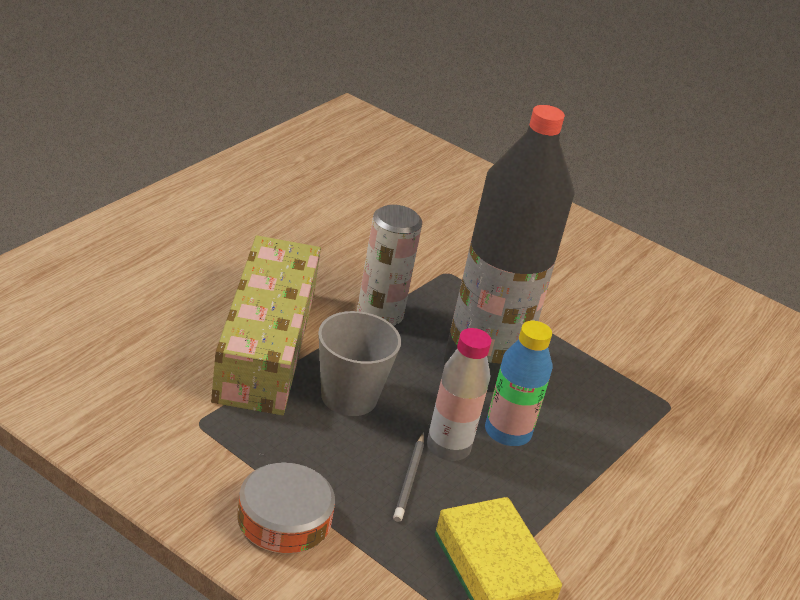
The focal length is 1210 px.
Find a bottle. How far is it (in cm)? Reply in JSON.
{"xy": [515, 239], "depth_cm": 117.6}
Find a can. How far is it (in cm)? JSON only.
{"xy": [390, 262], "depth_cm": 129.2}
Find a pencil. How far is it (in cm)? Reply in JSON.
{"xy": [409, 479], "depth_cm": 115.4}
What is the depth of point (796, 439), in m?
1.309
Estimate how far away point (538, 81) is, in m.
4.118
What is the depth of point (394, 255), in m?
1.287
